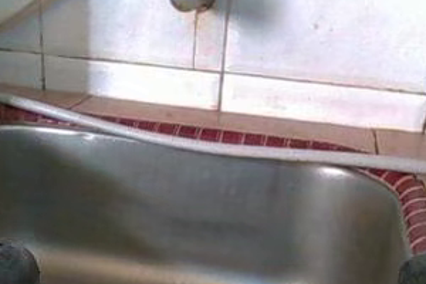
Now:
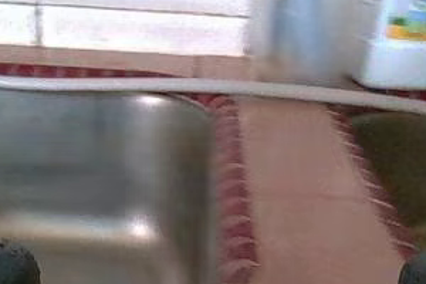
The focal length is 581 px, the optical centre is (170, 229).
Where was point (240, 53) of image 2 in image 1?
[419, 129]
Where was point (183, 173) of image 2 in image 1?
[358, 246]
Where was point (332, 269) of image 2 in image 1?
out of view
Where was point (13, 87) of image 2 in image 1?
[196, 149]
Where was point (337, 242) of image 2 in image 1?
out of view
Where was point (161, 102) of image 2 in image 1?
[341, 175]
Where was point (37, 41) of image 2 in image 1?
[217, 106]
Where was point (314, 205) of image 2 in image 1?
out of view
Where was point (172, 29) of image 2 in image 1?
[350, 102]
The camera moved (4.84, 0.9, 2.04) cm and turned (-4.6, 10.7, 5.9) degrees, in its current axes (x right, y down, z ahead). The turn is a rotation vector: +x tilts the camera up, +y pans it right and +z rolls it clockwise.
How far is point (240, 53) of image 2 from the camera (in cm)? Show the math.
Match in image 1: (419, 129)
Lens distortion: small
Without the rotation = (419, 129) rotated by (4.6, -10.7, -5.9) degrees = (289, 69)
Disparity in x = 289 - 240 = 49 px
Pixels from centre = 289 - 170 = 119 px
Depth = (focal length × move right - pixels from centre × move ahead) / disparity = (581 × 4.84 - 119 × 2.04) / 49 = (2812.04 - 242.76) / 49 = 2569.28 / 49 = 52.4 cm
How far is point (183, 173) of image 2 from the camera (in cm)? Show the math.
Match in image 1: (358, 246)
Lens distortion: small
Without the rotation = (358, 246) rotated by (4.6, -10.7, -5.9) degrees = (242, 186)
Disparity in x = 242 - 183 = 59 px
Pixels from centre = 242 - 170 = 72 px
Depth = (focal length × move right - pixels from centre × move ahead) / disparity = (581 × 4.84 - 72 × 2.04) / 59 = (2812.04 - 146.88) / 59 = 2665.16 / 59 = 45.2 cm
